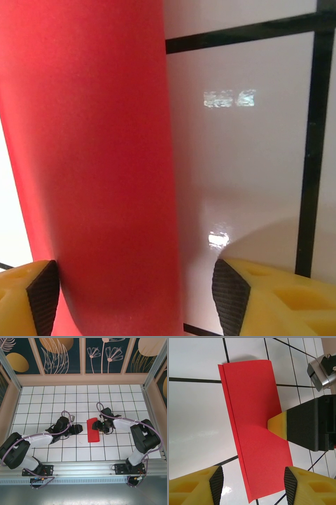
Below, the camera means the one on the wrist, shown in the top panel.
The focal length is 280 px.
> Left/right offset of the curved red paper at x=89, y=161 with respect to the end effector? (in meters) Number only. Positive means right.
-0.015
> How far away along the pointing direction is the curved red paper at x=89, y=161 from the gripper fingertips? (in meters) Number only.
0.009
